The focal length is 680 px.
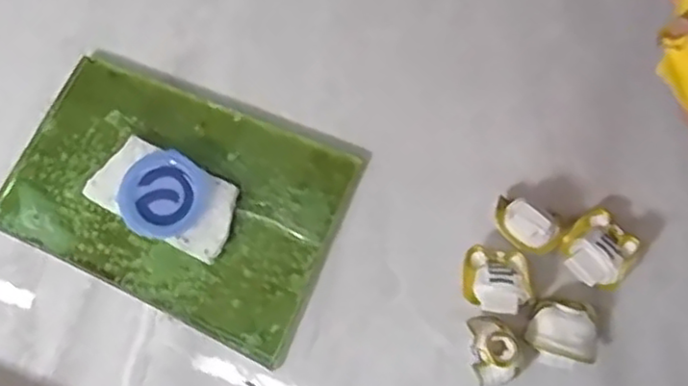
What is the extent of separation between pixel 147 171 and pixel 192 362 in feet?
0.199

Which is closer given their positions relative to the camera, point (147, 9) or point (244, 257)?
point (244, 257)

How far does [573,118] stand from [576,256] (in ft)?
0.147

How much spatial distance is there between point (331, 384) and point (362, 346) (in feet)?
0.048

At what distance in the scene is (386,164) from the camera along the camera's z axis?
0.718 feet

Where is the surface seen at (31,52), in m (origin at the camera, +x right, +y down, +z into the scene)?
(-0.109, -0.049, 0.234)

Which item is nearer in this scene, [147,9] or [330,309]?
[330,309]

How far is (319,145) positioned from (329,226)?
26 millimetres

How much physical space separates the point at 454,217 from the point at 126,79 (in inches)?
4.61

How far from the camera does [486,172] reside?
21.6cm

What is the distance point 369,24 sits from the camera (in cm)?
22.7

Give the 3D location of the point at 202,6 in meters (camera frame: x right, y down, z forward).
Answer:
(-0.049, -0.064, 0.233)

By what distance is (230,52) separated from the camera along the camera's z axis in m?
0.227

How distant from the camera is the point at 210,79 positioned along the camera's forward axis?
0.740 ft

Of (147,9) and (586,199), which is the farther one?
(147,9)

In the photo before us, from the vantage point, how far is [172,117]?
22.1 centimetres

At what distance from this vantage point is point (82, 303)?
0.215m

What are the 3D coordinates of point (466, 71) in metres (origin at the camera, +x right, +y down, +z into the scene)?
(0.040, -0.039, 0.222)

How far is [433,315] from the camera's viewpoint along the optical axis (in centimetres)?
20.8

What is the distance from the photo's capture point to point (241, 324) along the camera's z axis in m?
0.207

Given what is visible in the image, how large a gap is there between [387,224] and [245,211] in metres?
0.045
